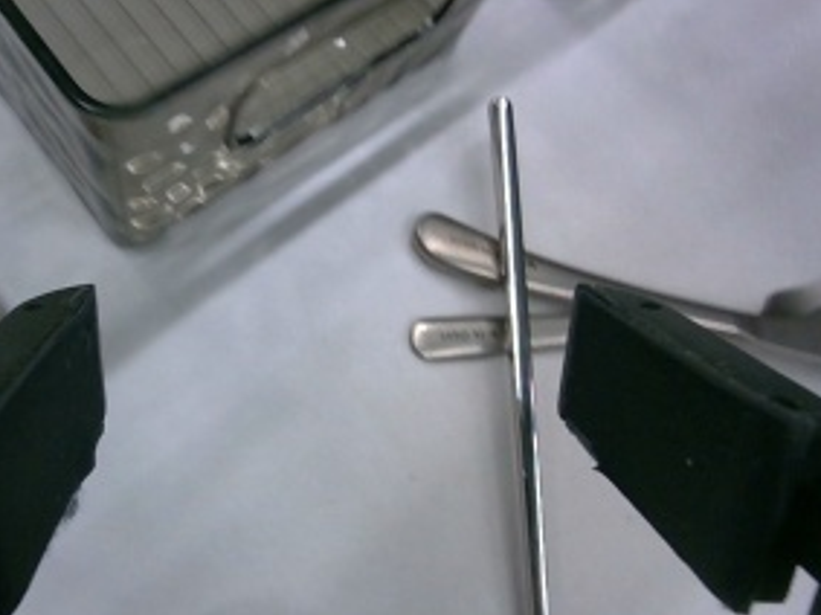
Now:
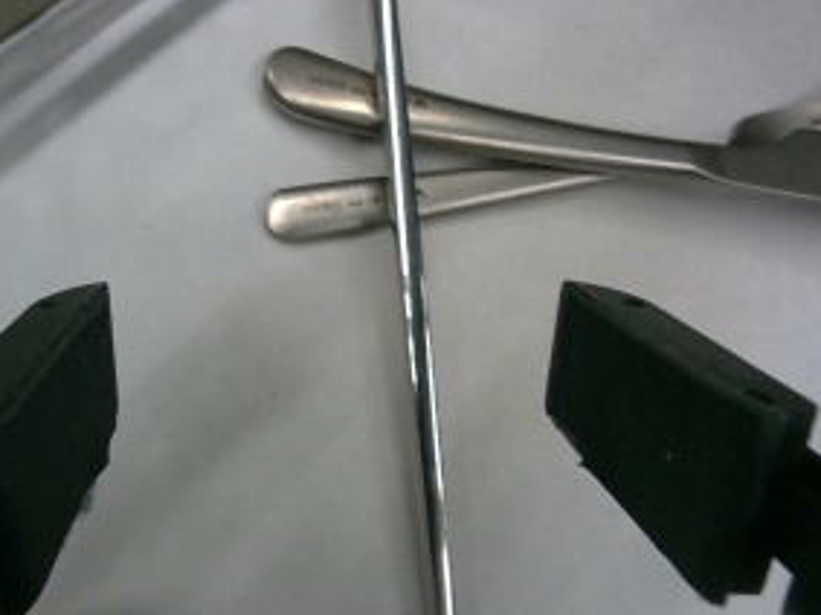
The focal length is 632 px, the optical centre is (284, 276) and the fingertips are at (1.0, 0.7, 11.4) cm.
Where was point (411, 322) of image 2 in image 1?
[521, 429]
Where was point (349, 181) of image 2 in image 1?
[474, 317]
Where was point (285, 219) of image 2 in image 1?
[426, 340]
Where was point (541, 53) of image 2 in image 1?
[617, 230]
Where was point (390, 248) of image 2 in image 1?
[505, 371]
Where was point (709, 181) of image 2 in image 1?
[750, 342]
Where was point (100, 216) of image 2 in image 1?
[288, 327]
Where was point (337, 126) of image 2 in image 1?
[466, 275]
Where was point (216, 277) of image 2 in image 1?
[372, 381]
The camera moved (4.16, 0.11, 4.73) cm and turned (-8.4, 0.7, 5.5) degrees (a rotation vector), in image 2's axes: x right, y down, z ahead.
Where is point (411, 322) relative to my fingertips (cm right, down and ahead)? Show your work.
Same point in image 1: (521, 429)
Lens distortion: small
With the camera's turn undone = (521, 429) rotated by (8.4, -0.7, -5.5) degrees = (516, 311)
Parallax in x = 516 - 411 = 105 px
Pixels from centre = 516 - 284 = 232 px
Depth = (focal length · move right - pixels from centre · move ahead) / parallax = (632 · 4.16 - 232 · 4.73) / 105 = (2629.12 - 1097.36) / 105 = 1531.76 / 105 = 14.6 cm
Right of the camera = (x - centre x) · depth / focal length = (411 - 284) · 14.6 / 632 = 2.9 cm
Down from the camera = (y - centre y) · depth / focal length = (322 - 276) · 14.6 / 632 = 1.1 cm
Offset = (right, down, depth) - fingertips = (2.9, 1.1, 14.6) - (1.0, 0.7, 11.4) = (1.9, 0.4, 3.2) cm
Between the fingers? no
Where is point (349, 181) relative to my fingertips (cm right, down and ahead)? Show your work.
Same point in image 1: (474, 317)
Lens distortion: small
With the camera's turn undone = (474, 317) rotated by (8.4, -0.7, -5.5) degrees = (465, 206)
Parallax in x = 465 - 349 = 116 px
Pixels from centre = 465 - 284 = 181 px
Depth = (focal length · move right - pixels from centre · move ahead) / parallax = (632 · 4.16 - 181 · 4.73) / 116 = (2629.12 - 856.13) / 116 = 1772.99 / 116 = 15.3 cm
Right of the camera = (x - centre x) · depth / focal length = (349 - 284) · 15.3 / 632 = 1.6 cm
Down from the camera = (y - centre y) · depth / focal length = (181 - 276) · 15.3 / 632 = -2.3 cm
Offset = (right, down, depth) - fingertips = (1.6, -2.3, 15.3) - (1.0, 0.7, 11.4) = (0.6, -3.0, 3.9) cm
Between the fingers? no
